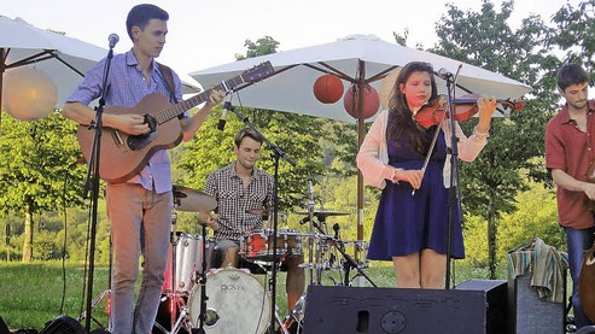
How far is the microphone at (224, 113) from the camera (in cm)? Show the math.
Opposite edges: (227, 100), (220, 130)
Real size across the line of sight ≈ 17.5 cm
Size in pixels = √((227 − 220)² + (130 − 100)²) = 31 px
Focal length ≈ 780 px
Depth = focal length × real size ÷ size in pixels = 780 × 17.5 ÷ 31 = 440.3 cm
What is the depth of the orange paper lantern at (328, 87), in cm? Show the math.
Opposite edges: (312, 89), (344, 89)
Real size across the line of sight ≈ 31.6 cm
Size in pixels = 344 − 312 = 32 px
Depth = focal length × real size ÷ size in pixels = 780 × 31.6 ÷ 32 = 770.2 cm
